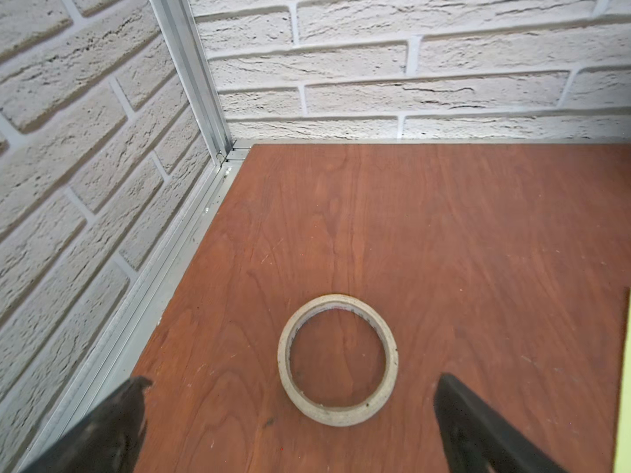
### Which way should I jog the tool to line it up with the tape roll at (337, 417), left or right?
right

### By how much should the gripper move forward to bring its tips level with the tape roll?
about 6.5cm

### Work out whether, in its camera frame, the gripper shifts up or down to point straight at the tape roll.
down

